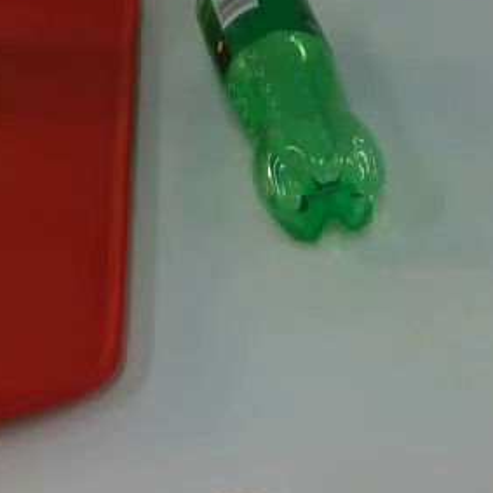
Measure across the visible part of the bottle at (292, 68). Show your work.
Actual size: about 5.6 cm
Edge pixels: (230, 99), (330, 50)
Size in pixels = sqrt((330 - 230)^2 + (99 - 50)^2) = 111 px
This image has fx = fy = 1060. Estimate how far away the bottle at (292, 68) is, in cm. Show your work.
Distance = focal length * actual size / size in pixels = 1060 * 5.6 / 111 = 53.5 cm
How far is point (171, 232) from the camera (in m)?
0.525
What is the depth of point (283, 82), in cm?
51.7
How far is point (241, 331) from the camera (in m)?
0.484
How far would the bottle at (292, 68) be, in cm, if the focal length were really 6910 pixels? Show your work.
Distance = focal length * actual size / size in pixels = 6910 * 5.6 / 111 = 348.6 cm
